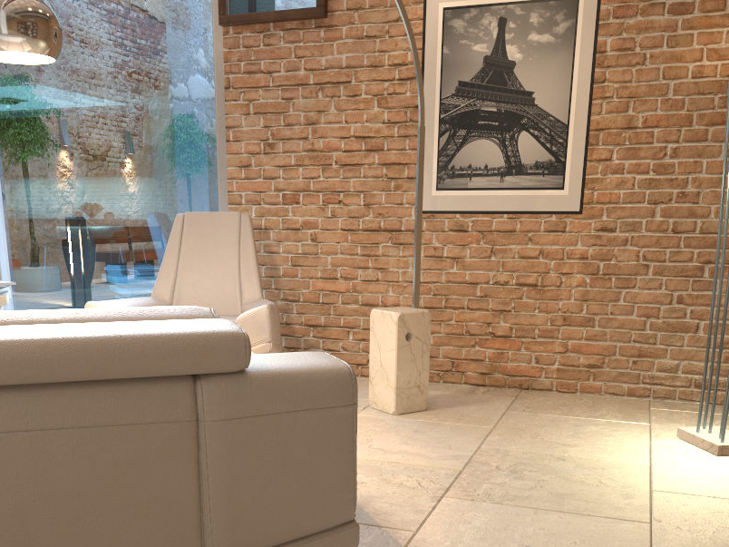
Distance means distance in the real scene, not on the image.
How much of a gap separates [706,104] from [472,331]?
1.63m

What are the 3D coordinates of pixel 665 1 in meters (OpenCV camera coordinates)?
(1.47, -1.30, 4.30)

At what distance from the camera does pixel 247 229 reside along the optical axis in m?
4.80

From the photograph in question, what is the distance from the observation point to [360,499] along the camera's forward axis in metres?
2.70

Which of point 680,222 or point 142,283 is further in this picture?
point 142,283

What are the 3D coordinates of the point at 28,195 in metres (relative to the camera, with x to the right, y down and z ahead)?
(-2.38, -0.54, 5.77)

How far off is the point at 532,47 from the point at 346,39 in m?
1.05

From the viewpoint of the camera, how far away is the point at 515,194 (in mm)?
4559

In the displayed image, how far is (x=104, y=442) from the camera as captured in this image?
1.57m

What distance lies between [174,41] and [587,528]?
13.4ft

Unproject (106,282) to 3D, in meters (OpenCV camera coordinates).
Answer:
(-1.81, 0.06, 5.61)

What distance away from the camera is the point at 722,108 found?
4.24 metres

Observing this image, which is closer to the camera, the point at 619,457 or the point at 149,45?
the point at 619,457

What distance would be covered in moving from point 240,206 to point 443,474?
267 centimetres

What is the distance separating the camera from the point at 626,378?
14.5ft

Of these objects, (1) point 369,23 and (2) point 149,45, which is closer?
(1) point 369,23

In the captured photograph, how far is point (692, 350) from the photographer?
170 inches

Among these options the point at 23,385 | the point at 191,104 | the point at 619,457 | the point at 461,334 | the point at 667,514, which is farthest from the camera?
the point at 191,104

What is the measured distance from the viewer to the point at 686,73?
4283 millimetres

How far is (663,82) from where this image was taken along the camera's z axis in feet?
14.2

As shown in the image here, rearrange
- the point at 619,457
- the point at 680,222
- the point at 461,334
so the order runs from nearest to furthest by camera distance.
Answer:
the point at 619,457 → the point at 680,222 → the point at 461,334

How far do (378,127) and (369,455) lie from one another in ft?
7.29

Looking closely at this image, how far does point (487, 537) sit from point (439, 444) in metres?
1.05
